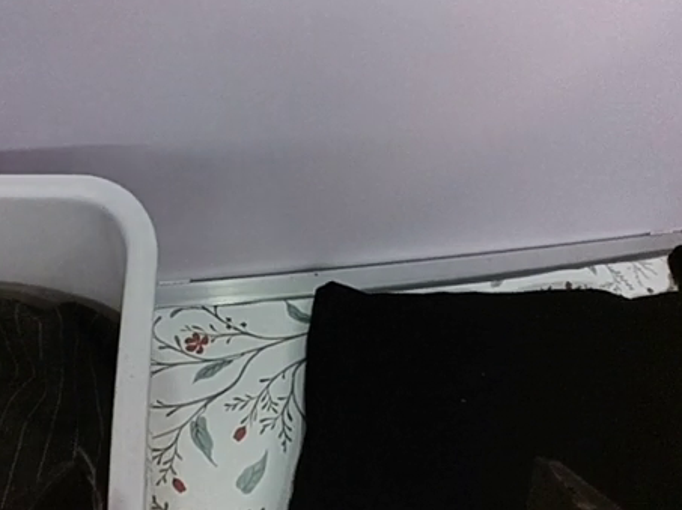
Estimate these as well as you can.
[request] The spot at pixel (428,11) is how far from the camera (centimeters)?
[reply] 22.7 cm
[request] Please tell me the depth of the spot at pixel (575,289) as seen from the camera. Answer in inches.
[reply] 16.6 in
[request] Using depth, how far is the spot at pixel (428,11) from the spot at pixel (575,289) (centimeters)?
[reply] 29.4 cm
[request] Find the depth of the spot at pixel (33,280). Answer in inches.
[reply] 8.7 in
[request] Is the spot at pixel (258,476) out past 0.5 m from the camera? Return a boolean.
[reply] False
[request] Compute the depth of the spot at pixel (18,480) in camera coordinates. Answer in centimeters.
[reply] 16.0 cm
